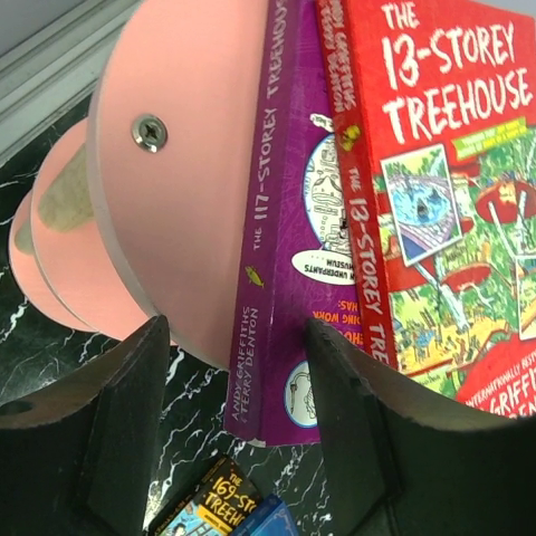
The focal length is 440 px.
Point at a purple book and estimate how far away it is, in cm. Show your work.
Pixel: (296, 278)
Endpoints: (286, 443), (324, 74)
Apparent size = √((324 − 286)² + (443 − 74)²) = 371 px
Actual size ≈ 13.0 cm
Depth = focal length × actual size ÷ apparent size = 440 × 13.0 ÷ 371 = 15.4 cm
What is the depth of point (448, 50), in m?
0.17
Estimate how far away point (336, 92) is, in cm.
15.3
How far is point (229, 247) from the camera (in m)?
0.16
